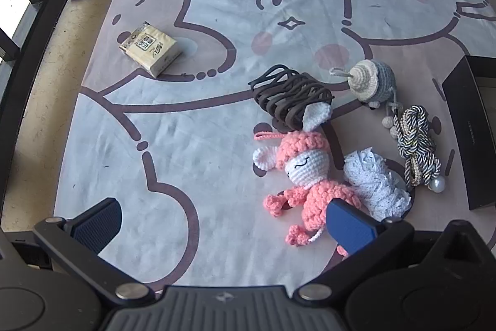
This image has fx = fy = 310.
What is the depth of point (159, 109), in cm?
38.2
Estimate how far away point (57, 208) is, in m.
0.352
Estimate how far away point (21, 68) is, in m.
0.396
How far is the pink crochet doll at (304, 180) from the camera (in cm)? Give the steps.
Physical size ≈ 10.4 cm
Edge pixels: (289, 132), (321, 233)
Apparent size = sqrt((321 - 289)^2 + (233 - 132)^2) = 106 px
Distance = focal length * physical size / apparent size = 310 * 10.4 / 106 = 30.4 cm
